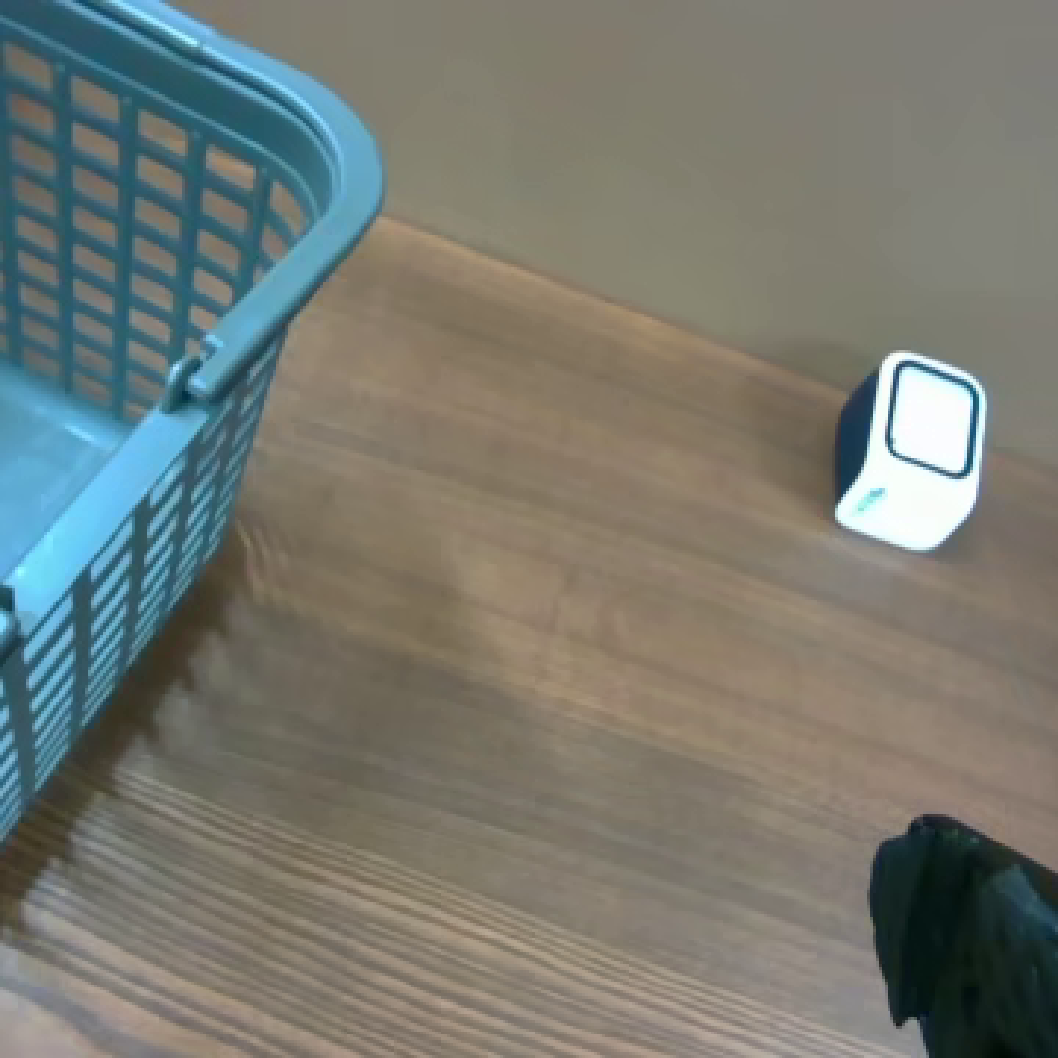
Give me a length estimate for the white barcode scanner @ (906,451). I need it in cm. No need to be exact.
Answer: roughly 14 cm
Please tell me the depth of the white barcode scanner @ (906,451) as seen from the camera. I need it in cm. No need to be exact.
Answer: roughly 69 cm
